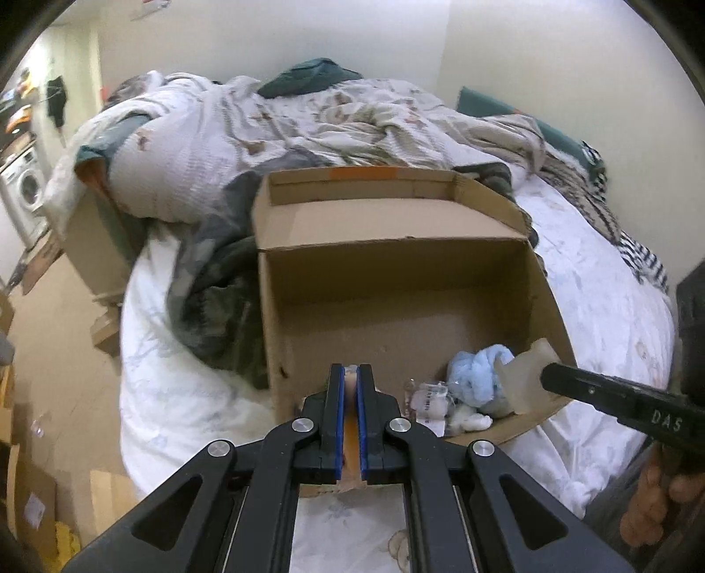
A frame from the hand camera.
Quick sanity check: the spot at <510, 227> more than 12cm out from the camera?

Yes.

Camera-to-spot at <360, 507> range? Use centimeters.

19.8cm.

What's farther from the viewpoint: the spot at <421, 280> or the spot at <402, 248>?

The spot at <421, 280>.

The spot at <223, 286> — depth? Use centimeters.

28.7cm.

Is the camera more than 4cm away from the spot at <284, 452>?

Yes.

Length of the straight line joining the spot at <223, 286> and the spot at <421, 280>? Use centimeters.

22.8cm.

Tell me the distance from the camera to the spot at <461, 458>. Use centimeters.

6.5cm.

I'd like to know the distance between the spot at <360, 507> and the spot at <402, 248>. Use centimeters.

24.4cm.

